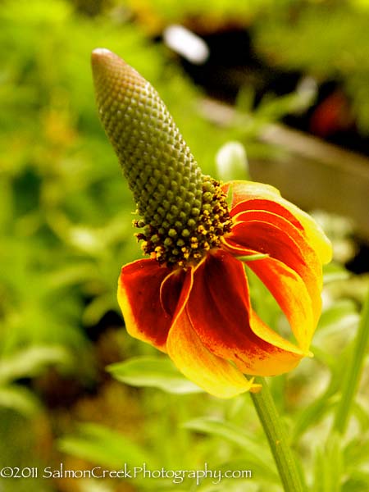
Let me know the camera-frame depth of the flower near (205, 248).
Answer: roughly 13 cm
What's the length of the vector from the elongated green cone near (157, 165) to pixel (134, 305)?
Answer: roughly 2 cm
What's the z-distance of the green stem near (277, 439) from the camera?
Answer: roughly 12 cm
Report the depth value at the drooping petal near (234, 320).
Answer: roughly 12 cm
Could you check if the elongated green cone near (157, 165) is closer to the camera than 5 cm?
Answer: no
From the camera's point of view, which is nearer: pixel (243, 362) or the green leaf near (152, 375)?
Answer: pixel (243, 362)
